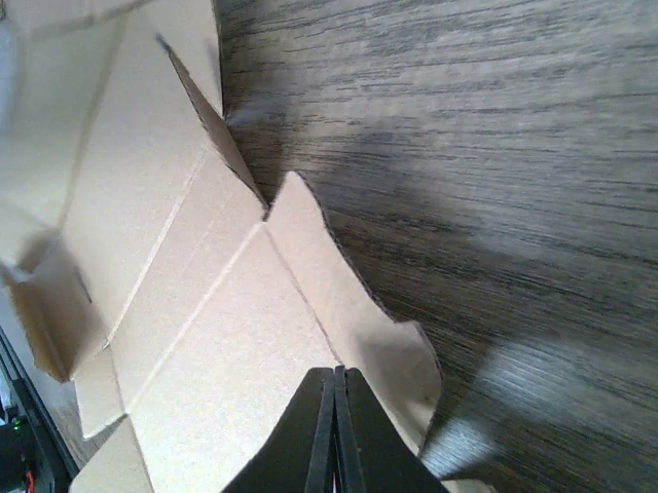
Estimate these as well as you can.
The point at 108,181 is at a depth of 24.4 cm.
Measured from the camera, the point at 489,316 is 9.1 cm away.
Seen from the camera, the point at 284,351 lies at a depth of 13.6 cm.
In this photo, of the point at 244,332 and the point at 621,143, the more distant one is the point at 244,332.
